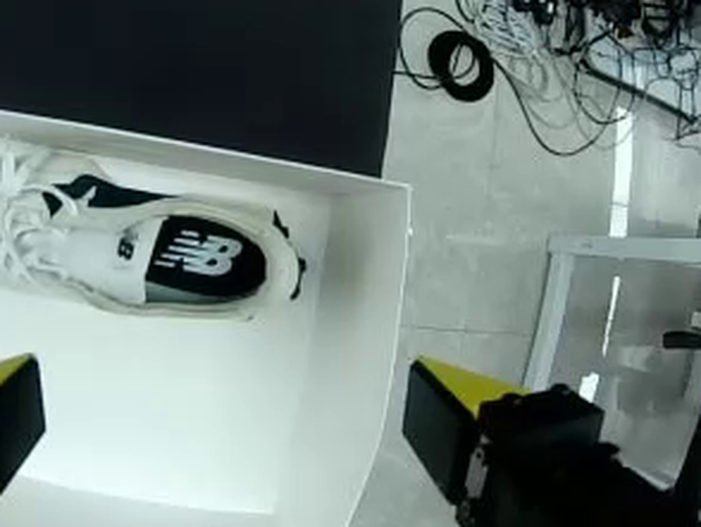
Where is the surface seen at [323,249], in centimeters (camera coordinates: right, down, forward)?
(-2.2, -1.2, 41.2)

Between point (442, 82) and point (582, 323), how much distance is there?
84.9cm

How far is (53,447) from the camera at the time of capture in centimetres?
35.7

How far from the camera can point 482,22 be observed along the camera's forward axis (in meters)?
1.301

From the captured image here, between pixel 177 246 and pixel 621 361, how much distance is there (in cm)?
165.3

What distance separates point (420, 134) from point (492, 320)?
551 mm

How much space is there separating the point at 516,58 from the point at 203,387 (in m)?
1.325

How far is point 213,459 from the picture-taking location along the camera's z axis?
1.322ft

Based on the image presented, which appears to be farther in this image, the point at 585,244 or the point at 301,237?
the point at 585,244

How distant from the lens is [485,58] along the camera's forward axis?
130.8 centimetres

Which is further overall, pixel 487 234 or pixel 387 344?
pixel 487 234

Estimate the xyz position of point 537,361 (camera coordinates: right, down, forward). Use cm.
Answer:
(57.1, 29.9, 142.1)

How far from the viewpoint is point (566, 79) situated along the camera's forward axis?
1409mm

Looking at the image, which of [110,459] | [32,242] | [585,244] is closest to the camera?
[32,242]

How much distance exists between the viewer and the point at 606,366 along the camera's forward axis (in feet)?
4.999

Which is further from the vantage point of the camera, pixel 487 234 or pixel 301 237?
pixel 487 234

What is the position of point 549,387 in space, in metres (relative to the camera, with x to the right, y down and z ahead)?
(0.629, 0.389, 1.442)

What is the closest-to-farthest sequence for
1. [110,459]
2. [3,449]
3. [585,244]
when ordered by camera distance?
[3,449] → [110,459] → [585,244]

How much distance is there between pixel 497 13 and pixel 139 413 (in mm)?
1398

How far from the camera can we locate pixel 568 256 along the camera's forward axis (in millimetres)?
1400

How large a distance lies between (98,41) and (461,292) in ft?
3.776

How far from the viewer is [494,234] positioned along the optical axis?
4.476ft

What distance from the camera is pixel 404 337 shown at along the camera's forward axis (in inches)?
51.24
